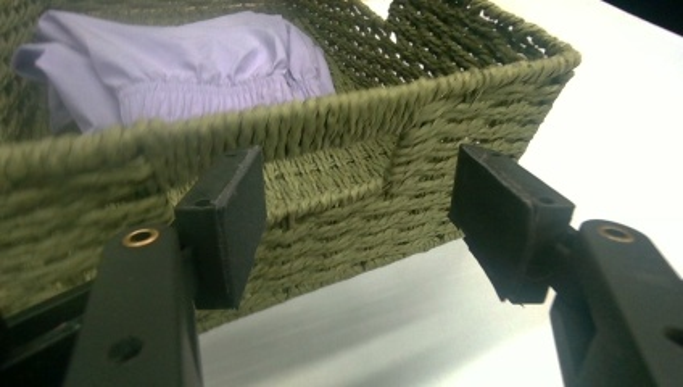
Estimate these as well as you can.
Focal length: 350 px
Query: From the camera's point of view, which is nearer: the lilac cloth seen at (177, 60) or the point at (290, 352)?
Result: the point at (290, 352)
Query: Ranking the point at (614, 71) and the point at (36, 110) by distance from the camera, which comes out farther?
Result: the point at (614, 71)
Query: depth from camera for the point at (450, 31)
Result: ~20.0 cm
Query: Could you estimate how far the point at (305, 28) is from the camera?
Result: ~39.6 cm
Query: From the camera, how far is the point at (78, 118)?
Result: ~19.9 cm
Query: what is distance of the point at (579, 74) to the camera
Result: ~40.2 cm
